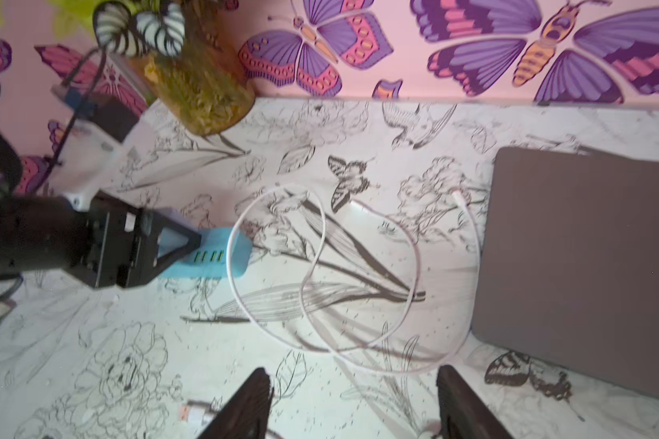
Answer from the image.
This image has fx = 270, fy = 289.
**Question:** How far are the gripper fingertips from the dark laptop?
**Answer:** 9.8 inches

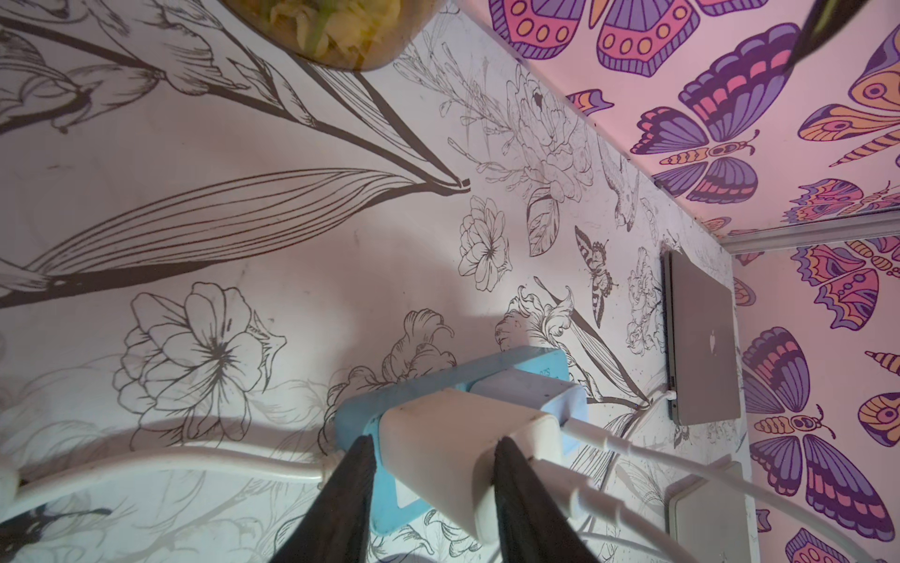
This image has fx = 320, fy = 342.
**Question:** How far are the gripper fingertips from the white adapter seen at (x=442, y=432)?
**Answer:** 0.5 inches

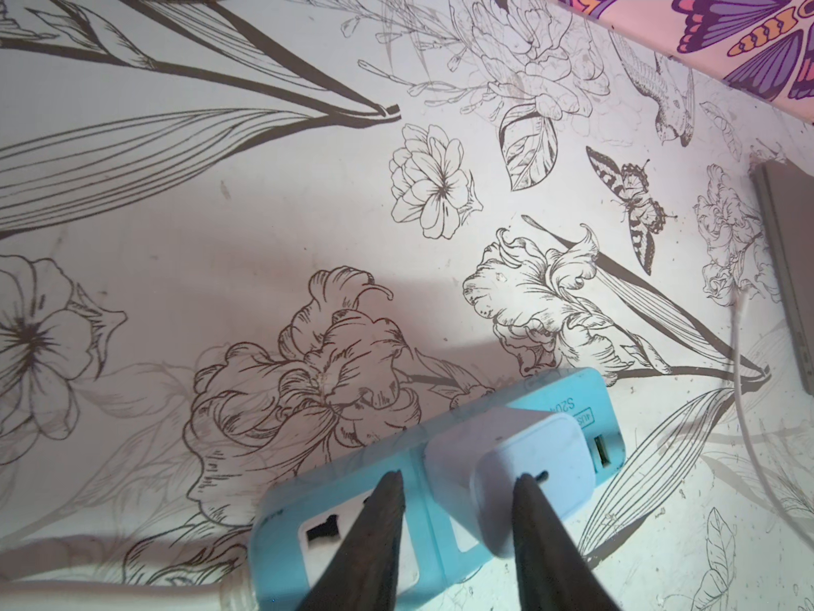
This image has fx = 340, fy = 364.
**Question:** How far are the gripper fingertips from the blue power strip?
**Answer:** 2.2 inches

